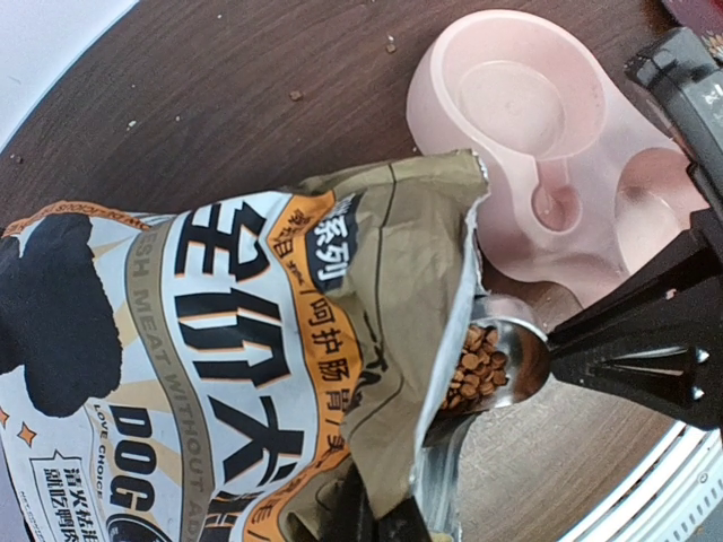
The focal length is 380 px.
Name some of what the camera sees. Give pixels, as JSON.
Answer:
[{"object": "bag", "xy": [226, 363]}, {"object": "pink double bowl", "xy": [531, 147]}]

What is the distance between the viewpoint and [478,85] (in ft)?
0.865

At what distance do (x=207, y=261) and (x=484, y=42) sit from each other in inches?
10.07

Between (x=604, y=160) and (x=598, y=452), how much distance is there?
0.218 meters

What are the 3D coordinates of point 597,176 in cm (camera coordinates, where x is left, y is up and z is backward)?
(-14.7, 6.9, -21.1)

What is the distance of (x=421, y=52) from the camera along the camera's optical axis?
28.0 centimetres

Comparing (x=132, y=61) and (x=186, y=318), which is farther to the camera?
(x=132, y=61)

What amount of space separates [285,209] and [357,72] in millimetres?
196

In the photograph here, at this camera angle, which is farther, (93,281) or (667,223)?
(667,223)

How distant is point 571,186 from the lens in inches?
8.38

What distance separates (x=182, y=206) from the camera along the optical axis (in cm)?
28.1

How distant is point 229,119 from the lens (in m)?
0.285

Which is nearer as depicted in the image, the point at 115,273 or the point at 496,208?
the point at 115,273

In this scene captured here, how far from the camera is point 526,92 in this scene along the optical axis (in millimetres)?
262

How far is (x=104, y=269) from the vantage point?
5.33 inches

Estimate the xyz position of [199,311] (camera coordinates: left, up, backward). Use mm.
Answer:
(63, -11, -131)

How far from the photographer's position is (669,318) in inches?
4.00

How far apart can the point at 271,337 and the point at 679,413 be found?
164mm
